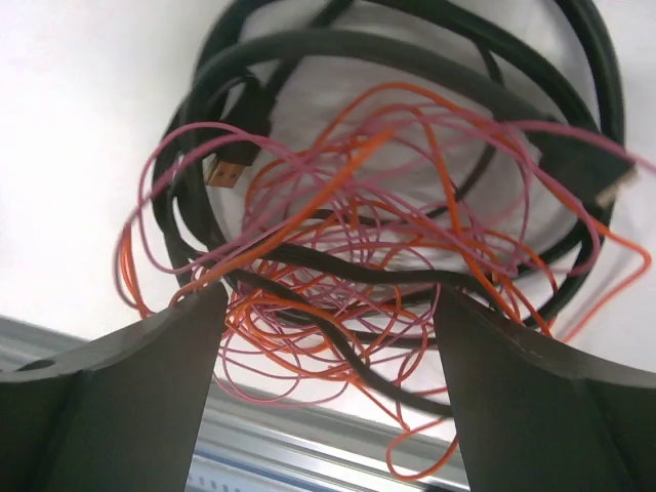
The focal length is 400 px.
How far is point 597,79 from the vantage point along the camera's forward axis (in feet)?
0.362

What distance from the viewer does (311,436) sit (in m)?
0.261

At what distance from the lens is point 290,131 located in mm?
144

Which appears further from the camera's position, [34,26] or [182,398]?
[34,26]

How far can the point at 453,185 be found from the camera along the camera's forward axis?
0.140 m

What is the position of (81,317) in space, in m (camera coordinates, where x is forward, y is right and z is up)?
(0.247, -0.154, -0.041)

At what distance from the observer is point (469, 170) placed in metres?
0.136

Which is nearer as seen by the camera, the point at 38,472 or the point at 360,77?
the point at 38,472

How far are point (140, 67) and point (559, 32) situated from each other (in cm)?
13.6

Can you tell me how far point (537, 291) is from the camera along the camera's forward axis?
0.511 feet

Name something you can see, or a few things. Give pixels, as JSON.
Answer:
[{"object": "cables", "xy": [379, 205]}]

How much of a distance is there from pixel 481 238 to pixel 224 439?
0.789 feet

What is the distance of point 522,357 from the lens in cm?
8.2

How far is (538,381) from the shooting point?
7.4cm

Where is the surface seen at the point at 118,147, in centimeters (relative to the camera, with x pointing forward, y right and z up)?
(16.7, -8.9, 4.4)

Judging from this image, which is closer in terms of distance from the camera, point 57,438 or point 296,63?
point 57,438

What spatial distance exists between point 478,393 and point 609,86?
9.2 cm

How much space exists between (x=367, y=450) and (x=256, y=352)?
0.103 metres
